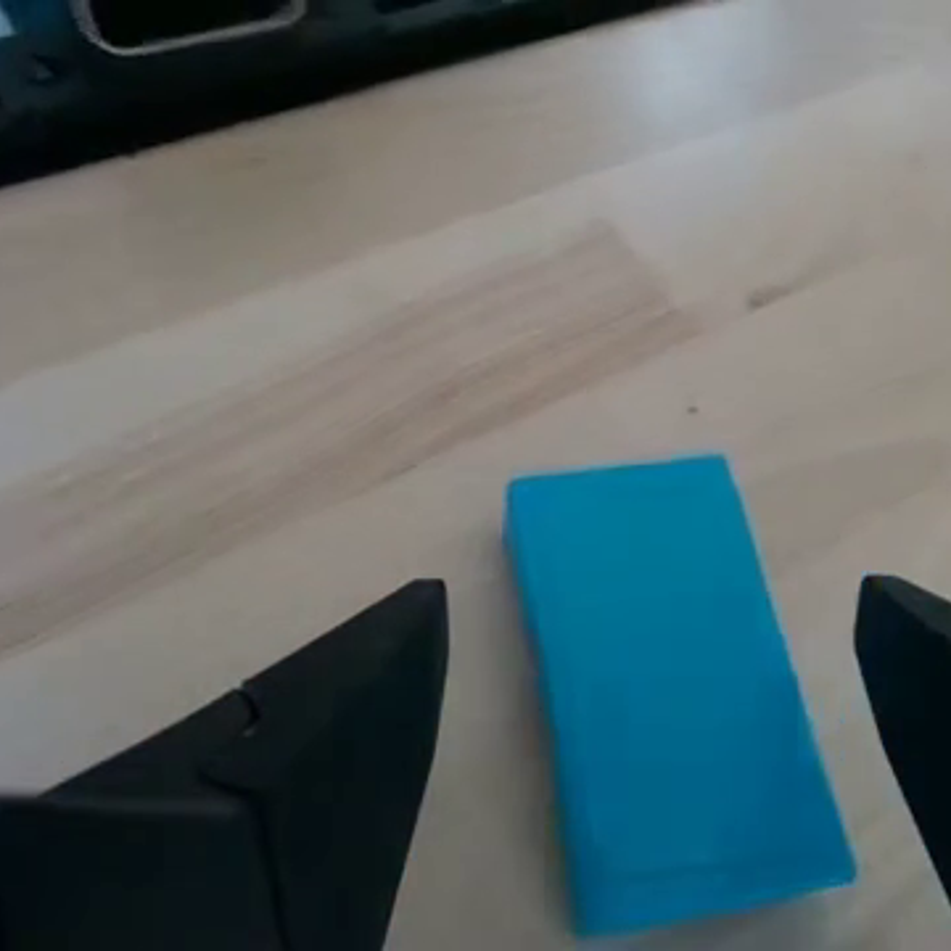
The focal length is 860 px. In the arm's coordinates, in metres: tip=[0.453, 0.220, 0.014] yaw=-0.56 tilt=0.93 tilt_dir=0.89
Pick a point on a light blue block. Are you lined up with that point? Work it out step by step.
Light blue block: pixel (696, 796)
Spot straight below the gripper: (647, 645)
Offset right in the image ≈ 0.006 m
Offset up in the image ≈ -0.020 m
Image right, in the arm's axes = (cos(yaw), sin(yaw)) = (cos(-0.56), sin(-0.56)) = (0.847, -0.531)
Image up, in the arm's axes = (-sin(yaw), cos(yaw)) = (0.531, 0.847)
Move = offset right × image right + offset up × image up = 0.006 × (0.847, -0.531) + (-0.020) × (0.531, 0.847) = (-0.006, -0.020) m
Goal = tip + move = (0.453, 0.220) + (-0.006, -0.020) = (0.447, 0.200) m
Distance to move = √((-0.006)² + (-0.020)²) = 0.021 m
Lined up (within 0.02 m)? 0.021 ≥ 0.02, so no
